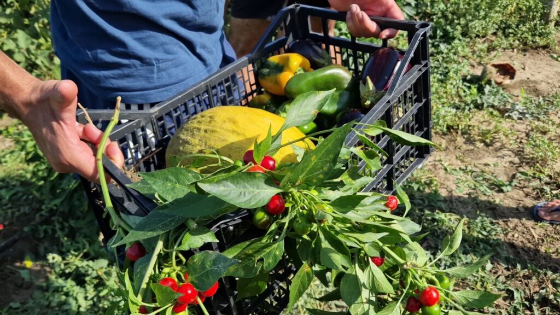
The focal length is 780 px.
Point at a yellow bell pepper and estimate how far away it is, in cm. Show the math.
Pixel: (281, 71)
Endpoints: (260, 85), (304, 57)
Apparent size = √((304 − 260)² + (85 − 57)²) = 52 px
Real size ≈ 8.9 cm
Depth = focal length × real size ÷ apparent size = 780 × 8.9 ÷ 52 = 133.5 cm
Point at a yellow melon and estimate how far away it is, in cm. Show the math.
Pixel: (230, 135)
Endpoints: (170, 139), (301, 132)
Apparent size = √((301 − 170)² + (139 − 132)²) = 131 px
Real size ≈ 19.0 cm
Depth = focal length × real size ÷ apparent size = 780 × 19.0 ÷ 131 = 113.1 cm
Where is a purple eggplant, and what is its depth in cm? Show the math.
Pixel: (379, 74)
Endpoints: (363, 104), (393, 48)
Apparent size = √((393 − 363)² + (104 − 48)²) = 64 px
Real size ≈ 10.2 cm
Depth = focal length × real size ÷ apparent size = 780 × 10.2 ÷ 64 = 124.3 cm
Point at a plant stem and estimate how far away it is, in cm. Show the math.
Pixel: (102, 170)
Endpoints: (117, 97), (122, 235)
Apparent size = √((122 − 117)² + (235 − 97)²) = 138 px
Real size ≈ 17.8 cm
Depth = focal length × real size ÷ apparent size = 780 × 17.8 ÷ 138 = 100.6 cm
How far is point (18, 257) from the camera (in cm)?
167.6
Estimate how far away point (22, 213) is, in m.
1.79
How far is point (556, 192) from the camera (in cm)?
166.7
